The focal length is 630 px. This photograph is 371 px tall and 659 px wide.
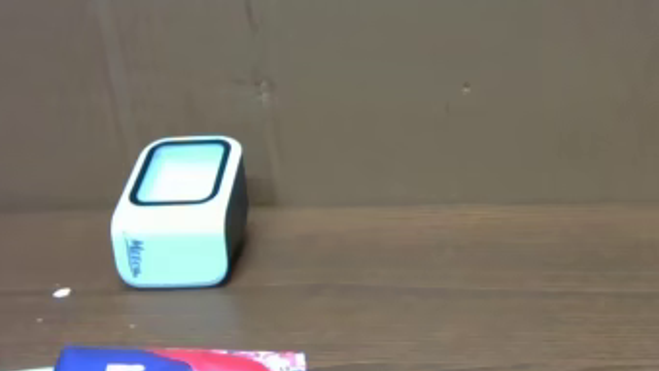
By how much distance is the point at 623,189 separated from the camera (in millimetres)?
601

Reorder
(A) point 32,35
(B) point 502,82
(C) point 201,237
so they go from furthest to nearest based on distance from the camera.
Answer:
(A) point 32,35 → (B) point 502,82 → (C) point 201,237

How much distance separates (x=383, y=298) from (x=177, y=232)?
0.17 meters

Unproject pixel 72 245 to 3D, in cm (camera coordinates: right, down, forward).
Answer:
(-23.6, 5.8, 62.0)

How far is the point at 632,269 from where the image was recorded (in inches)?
18.98

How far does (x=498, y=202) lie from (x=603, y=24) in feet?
0.64

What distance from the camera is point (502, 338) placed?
0.41 meters

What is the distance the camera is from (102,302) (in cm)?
51.5

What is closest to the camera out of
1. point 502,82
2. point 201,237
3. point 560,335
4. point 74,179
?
point 560,335

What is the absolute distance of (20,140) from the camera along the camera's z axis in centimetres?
69.6

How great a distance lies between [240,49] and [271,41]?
31 millimetres

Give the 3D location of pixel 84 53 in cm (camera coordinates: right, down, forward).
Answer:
(-23.1, -12.5, 64.7)

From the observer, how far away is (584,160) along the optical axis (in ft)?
1.96

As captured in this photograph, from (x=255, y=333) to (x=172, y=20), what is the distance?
12.63 inches

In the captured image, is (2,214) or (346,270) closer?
(346,270)

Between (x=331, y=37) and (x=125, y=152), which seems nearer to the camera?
(x=331, y=37)

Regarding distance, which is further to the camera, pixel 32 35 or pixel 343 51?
pixel 32 35

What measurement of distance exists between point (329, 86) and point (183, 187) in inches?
6.83

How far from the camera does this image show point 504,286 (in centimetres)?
47.9

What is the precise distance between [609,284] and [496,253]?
99 millimetres

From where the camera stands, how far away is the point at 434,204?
2.094ft

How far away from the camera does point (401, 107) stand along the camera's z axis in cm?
61.1

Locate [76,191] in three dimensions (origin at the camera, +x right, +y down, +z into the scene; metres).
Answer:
(-0.264, 0.008, 0.708)
